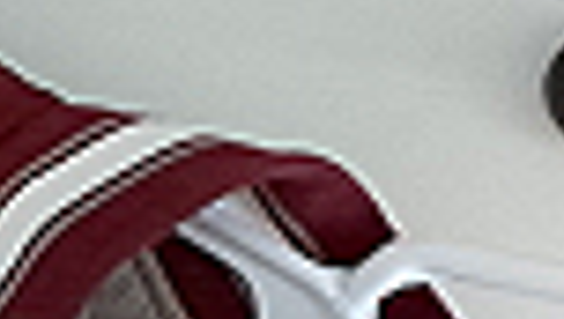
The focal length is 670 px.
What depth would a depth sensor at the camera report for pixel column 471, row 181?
Roughly 22.4 cm
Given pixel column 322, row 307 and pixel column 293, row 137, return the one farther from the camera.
Pixel column 293, row 137
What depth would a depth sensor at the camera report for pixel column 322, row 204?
Roughly 16.9 cm
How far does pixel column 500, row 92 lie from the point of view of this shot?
Roughly 22.8 cm
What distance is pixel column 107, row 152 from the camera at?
Roughly 15.4 cm
